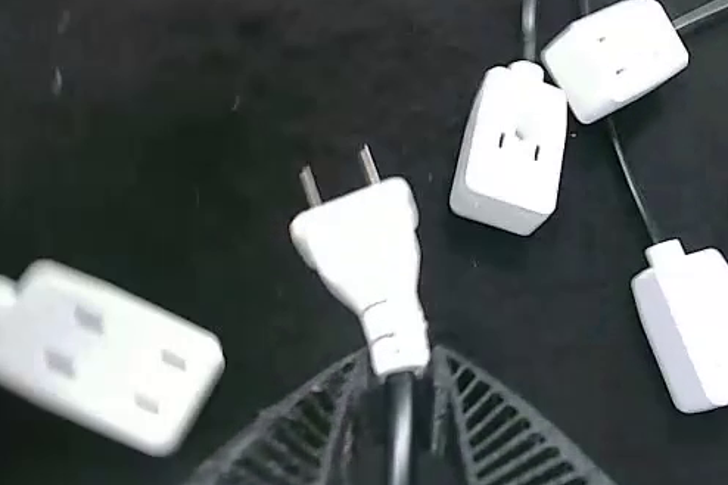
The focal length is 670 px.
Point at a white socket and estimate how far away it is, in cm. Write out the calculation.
Location: (510, 146)
Endpoints: (496, 227), (534, 64)
Apparent size = √((534 - 496)² + (227 - 64)²) = 167 px
Actual size ≈ 5.4 cm
Distance from the camera = focal length · actual size / apparent size = 670 · 5.4 / 167 = 21.7 cm
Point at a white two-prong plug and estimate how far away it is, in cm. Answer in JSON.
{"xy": [361, 245], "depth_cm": 12.2}
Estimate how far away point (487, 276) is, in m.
0.21
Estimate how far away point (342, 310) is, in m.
0.19
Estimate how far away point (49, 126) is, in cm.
18.2
